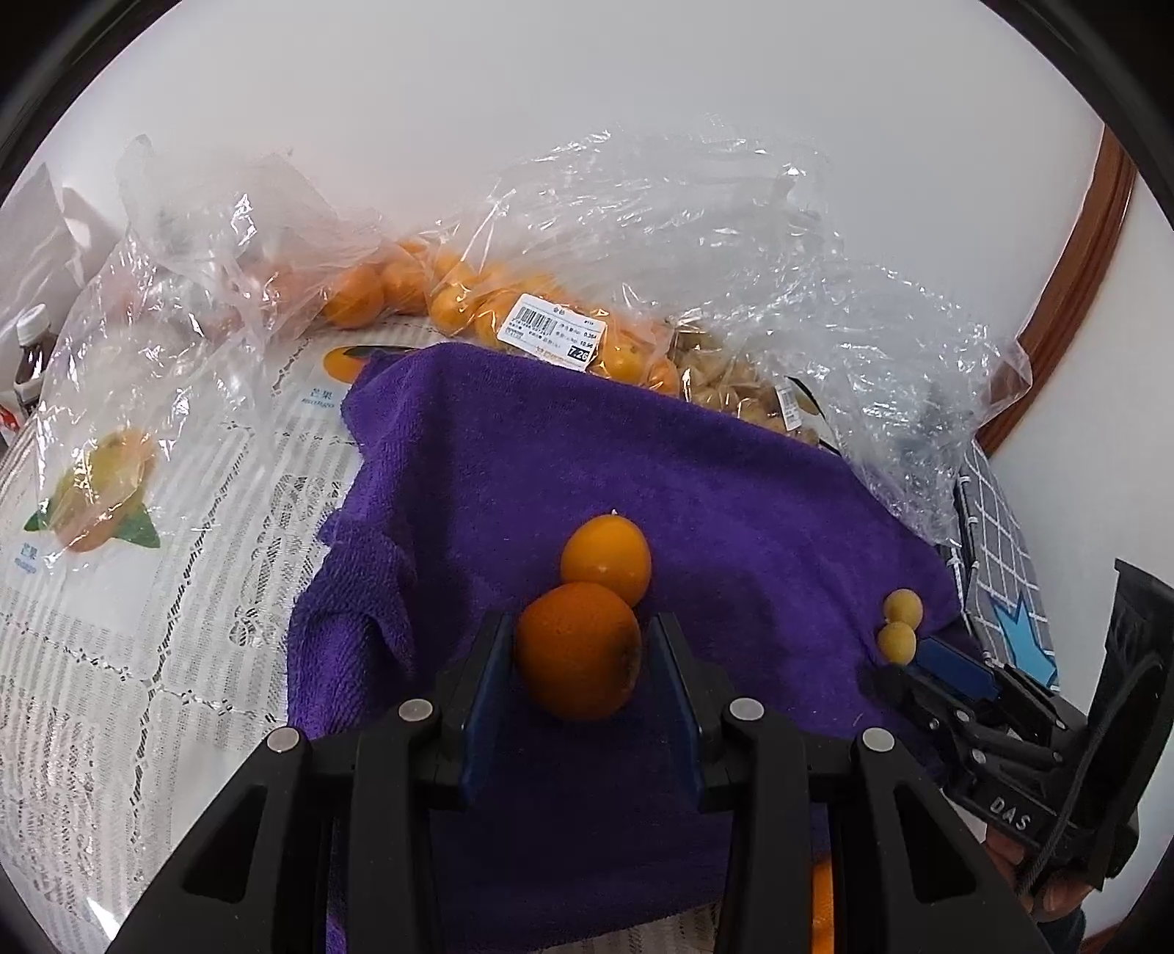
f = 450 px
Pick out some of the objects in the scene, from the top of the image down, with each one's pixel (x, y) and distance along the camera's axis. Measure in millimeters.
orange fruit: [417, 246]; 255 mm
clear plastic bag: [714, 264]; 285 mm
orange fruit: [447, 266]; 250 mm
orange fruit: [403, 279]; 248 mm
orange fruit: [544, 286]; 262 mm
orange fruit: [355, 299]; 219 mm
orange fruit: [450, 309]; 251 mm
orange fruit: [491, 314]; 253 mm
orange fruit: [618, 358]; 257 mm
orange fruit: [663, 377]; 278 mm
orange fruit: [610, 551]; 150 mm
purple towel: [776, 566]; 220 mm
small round brown fruit: [902, 605]; 211 mm
orange fruit: [577, 646]; 110 mm

